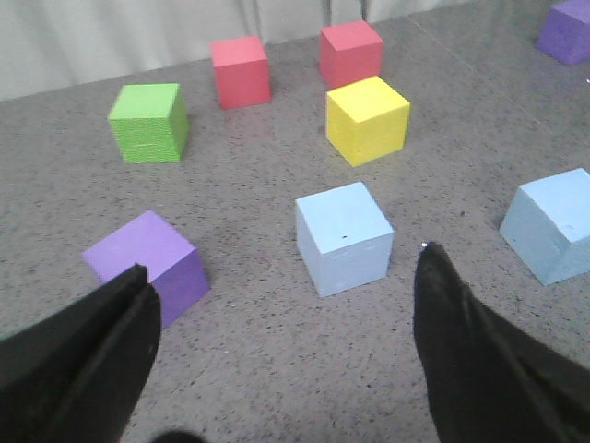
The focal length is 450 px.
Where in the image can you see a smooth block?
(344,237)
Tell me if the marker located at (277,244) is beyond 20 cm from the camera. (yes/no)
I can't see the marker here.
